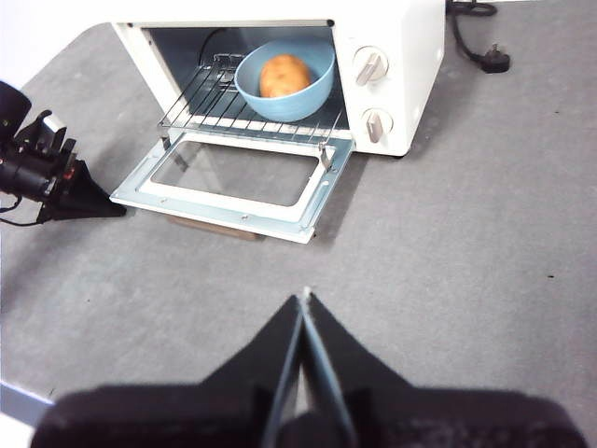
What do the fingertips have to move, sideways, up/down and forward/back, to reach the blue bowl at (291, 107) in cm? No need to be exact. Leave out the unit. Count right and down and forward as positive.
[-2, -2, +37]
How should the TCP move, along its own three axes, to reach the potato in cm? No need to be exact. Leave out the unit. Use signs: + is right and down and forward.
[-2, -5, +38]
